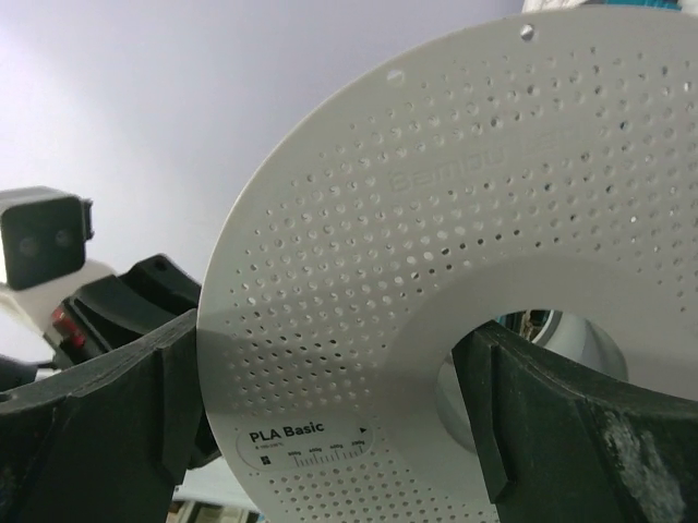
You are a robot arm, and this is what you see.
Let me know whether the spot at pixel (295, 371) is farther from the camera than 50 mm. yes
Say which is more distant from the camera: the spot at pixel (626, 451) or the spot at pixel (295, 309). Checking the spot at pixel (626, 451) against the spot at pixel (295, 309), the farther from the camera turns out to be the spot at pixel (295, 309).
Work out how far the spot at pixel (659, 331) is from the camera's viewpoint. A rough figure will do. The distance from the camera to the spot at pixel (659, 331) comes out to 116 mm.
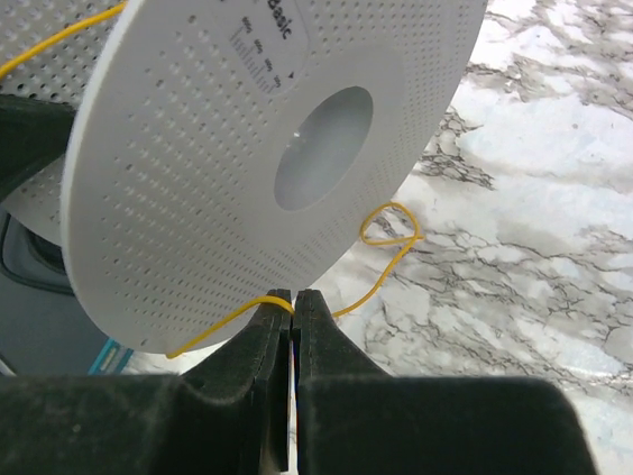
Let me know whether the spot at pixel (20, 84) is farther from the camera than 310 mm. no
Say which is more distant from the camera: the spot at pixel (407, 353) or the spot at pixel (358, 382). Checking the spot at pixel (407, 353) against the spot at pixel (358, 382), the farther from the camera turns out to be the spot at pixel (407, 353).
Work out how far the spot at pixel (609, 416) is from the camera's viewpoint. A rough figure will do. The distance from the camera to the spot at pixel (609, 416) comes out to 313 mm.
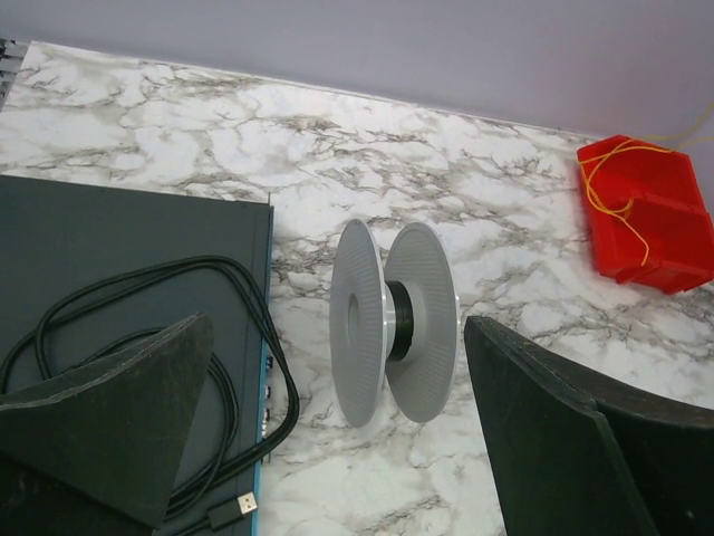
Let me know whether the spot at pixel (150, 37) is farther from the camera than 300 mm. yes
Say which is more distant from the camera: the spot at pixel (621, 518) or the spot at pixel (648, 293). Checking the spot at pixel (621, 518) against the spot at pixel (648, 293), the farther from the camera turns out to be the spot at pixel (648, 293).
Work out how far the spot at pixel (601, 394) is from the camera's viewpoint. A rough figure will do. The distance from the camera to the spot at pixel (601, 394) comes out to 80 mm.
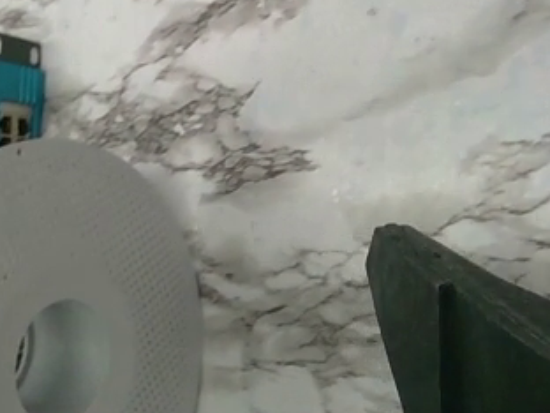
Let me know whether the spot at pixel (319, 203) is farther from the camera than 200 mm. yes
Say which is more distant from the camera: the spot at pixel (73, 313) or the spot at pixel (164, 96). Checking the spot at pixel (73, 313) against the spot at pixel (164, 96), the farther from the camera turns out to be the spot at pixel (164, 96).
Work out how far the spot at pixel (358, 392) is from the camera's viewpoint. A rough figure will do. The distance from the camera to the spot at pixel (358, 392) comes out to 344 mm.
